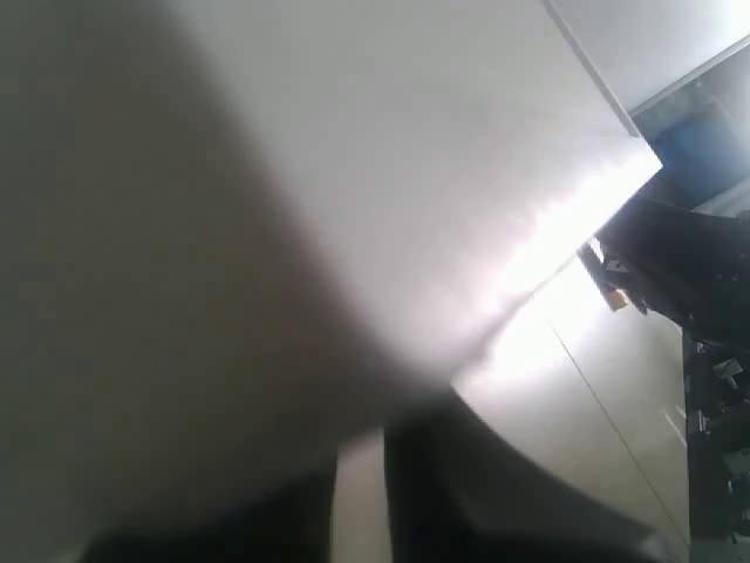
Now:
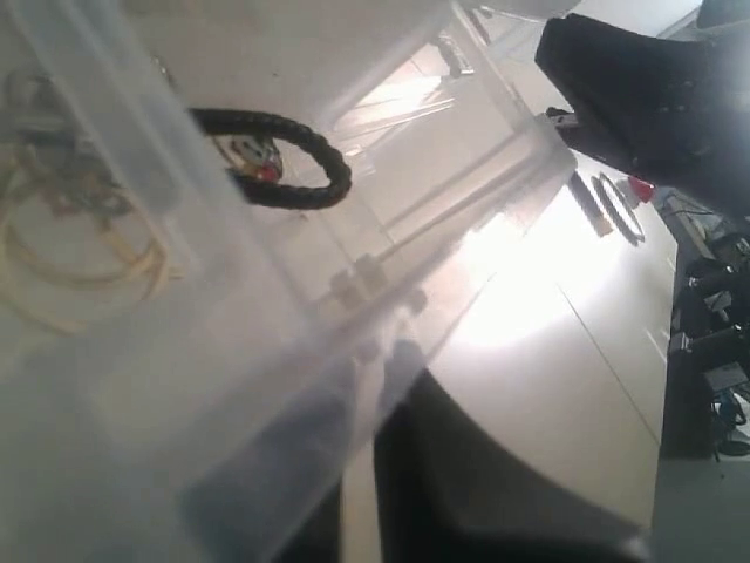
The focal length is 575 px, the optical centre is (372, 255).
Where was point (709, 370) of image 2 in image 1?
[729, 453]
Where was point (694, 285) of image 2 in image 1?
[702, 352]
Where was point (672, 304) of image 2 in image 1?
[682, 373]
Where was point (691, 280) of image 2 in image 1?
[699, 346]
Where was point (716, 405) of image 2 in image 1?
[729, 483]
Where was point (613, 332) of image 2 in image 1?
[637, 422]
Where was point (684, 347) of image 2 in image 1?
[703, 429]
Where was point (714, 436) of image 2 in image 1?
[729, 514]
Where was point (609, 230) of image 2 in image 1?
[623, 304]
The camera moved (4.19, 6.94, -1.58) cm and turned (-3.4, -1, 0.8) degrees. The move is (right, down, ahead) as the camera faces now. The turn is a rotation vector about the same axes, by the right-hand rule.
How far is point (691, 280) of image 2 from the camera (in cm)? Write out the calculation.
Match in image 1: (699, 346)
Lens distortion: small
Corrected for the turn = (699, 346) rotated by (3.4, 1, -0.8) degrees = (711, 307)
Shift in y = 307 − 280 = 27 px
Pixels from centre = 307 − 255 = 52 px
Depth = (focal length × move down − pixels from centre × move ahead) / shift = (575 × 6.94 − 52 × (-1.58)) / 27 = (3990.5 − (-82.16)) / 27 = 4072.66 / 27 = 150.8 cm
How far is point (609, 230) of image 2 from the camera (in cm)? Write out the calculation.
Match in image 1: (623, 304)
Lens distortion: small
Corrected for the turn = (623, 304) rotated by (3.4, 1, -0.8) degrees = (635, 266)
Shift in y = 266 − 230 = 36 px
Pixels from centre = 266 − 255 = 11 px
Depth = (focal length × move down − pixels from centre × move ahead) / shift = (575 × 6.94 − 11 × (-1.58)) / 36 = (3990.5 − (-17.38)) / 36 = 4007.88 / 36 = 111.3 cm
